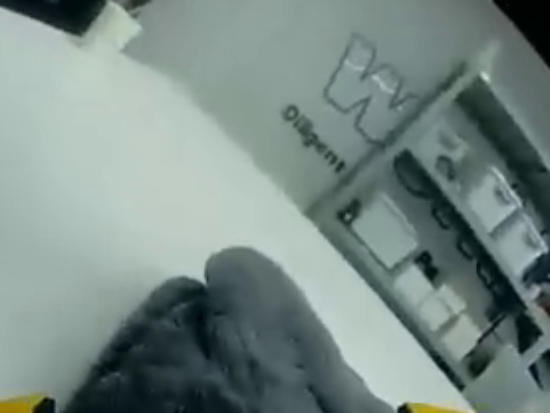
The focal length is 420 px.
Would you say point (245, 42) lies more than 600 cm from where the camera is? no
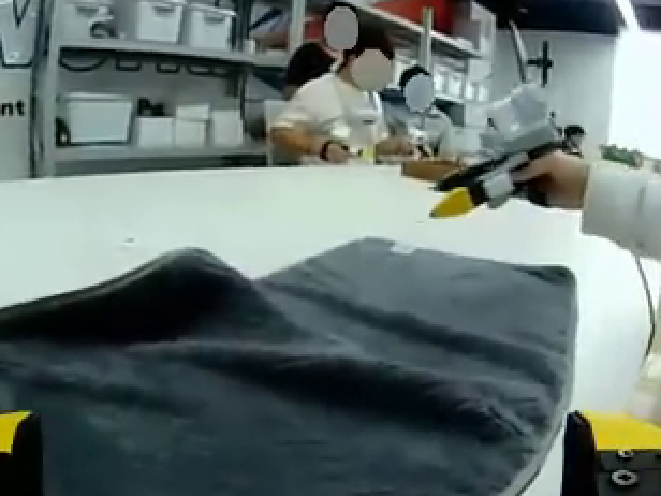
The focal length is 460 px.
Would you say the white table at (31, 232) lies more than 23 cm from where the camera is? yes
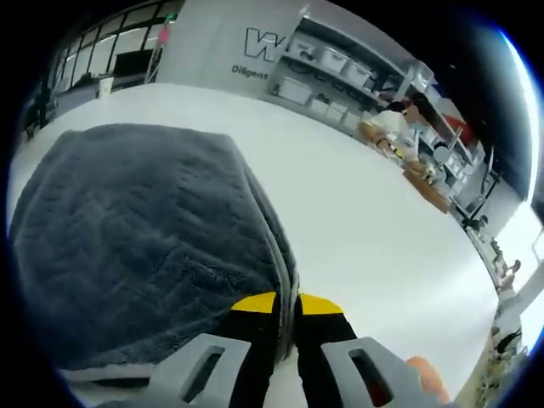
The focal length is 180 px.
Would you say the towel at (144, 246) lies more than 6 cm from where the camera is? yes
